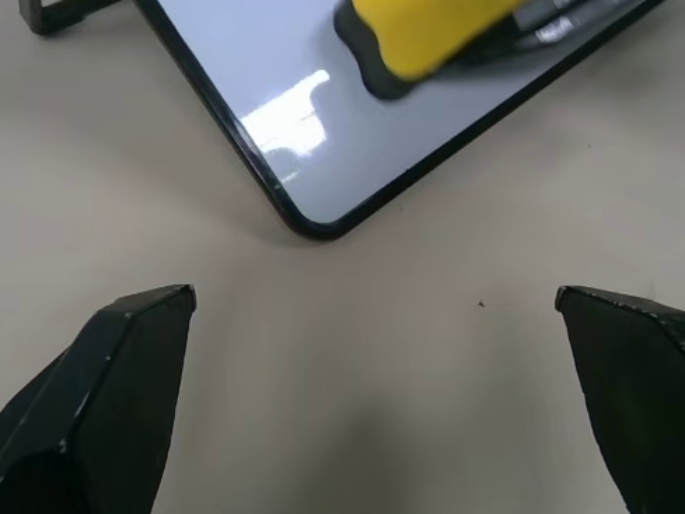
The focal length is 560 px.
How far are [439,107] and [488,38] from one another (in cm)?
2.5

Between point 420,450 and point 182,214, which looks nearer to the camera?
point 420,450

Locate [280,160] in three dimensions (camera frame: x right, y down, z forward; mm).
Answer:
(-16, -25, 145)

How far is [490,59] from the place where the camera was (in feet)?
0.545

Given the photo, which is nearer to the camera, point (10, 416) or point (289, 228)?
point (10, 416)

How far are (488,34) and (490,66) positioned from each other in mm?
10

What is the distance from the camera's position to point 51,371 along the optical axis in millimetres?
65

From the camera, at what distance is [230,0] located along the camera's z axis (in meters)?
0.145

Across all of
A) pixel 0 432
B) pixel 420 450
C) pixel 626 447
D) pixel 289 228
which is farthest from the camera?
pixel 289 228

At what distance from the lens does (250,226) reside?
15.7 cm

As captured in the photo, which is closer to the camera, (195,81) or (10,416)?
(10,416)

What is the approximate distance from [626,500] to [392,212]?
0.097 m

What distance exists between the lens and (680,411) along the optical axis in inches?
2.75

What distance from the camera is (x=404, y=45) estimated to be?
0.153m

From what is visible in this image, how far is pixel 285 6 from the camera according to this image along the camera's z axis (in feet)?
0.491

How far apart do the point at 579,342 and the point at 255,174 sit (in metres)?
0.088

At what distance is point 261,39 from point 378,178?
0.160 feet

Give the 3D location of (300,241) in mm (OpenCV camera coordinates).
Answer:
(-12, -4, 154)

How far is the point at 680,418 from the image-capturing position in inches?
2.75

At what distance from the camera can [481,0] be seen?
15.9 centimetres

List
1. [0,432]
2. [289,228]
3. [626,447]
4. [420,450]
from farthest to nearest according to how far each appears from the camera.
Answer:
[289,228]
[420,450]
[626,447]
[0,432]

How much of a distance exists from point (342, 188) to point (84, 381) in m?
0.097

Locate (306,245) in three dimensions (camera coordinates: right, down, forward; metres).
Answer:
(-0.010, -0.003, 0.153)
